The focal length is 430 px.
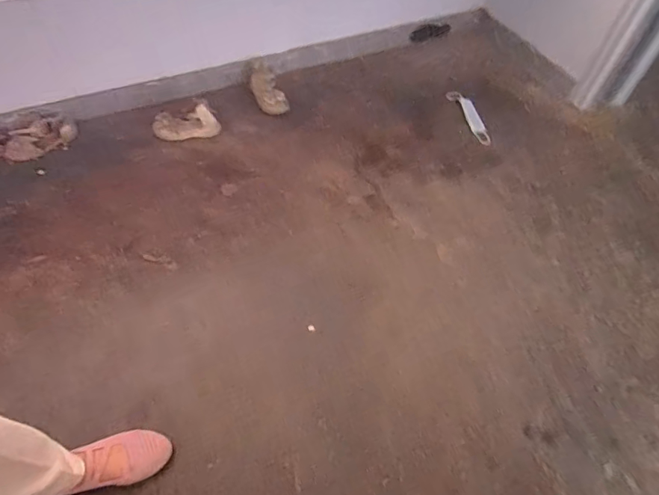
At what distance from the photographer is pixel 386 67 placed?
159.3 cm

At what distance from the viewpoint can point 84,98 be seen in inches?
51.05

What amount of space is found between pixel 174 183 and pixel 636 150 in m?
1.408

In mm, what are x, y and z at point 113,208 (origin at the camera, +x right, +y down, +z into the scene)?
(-587, -107, 1181)

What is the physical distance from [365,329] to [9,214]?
0.979m

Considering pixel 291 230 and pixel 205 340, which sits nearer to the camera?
pixel 205 340

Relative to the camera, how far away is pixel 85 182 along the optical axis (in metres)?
1.215

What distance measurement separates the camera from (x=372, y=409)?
903 millimetres

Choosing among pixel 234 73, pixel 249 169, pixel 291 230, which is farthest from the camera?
pixel 234 73

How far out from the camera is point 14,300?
1006mm

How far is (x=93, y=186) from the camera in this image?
121.2 cm

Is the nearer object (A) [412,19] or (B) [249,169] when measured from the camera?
(B) [249,169]

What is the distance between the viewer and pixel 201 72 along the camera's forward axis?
138.0 centimetres

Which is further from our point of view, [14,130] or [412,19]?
[412,19]

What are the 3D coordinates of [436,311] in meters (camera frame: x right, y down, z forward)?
(0.251, 0.150, 1.018)

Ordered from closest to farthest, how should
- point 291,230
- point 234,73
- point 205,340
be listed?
point 205,340
point 291,230
point 234,73

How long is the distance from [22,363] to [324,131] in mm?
988

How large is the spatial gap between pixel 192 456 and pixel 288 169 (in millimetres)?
774

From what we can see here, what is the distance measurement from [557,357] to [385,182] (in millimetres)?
629

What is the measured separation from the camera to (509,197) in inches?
46.63

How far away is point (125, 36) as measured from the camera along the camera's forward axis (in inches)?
46.90

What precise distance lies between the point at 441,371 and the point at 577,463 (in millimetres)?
307

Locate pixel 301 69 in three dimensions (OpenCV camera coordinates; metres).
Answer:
(-0.096, -0.609, 1.490)
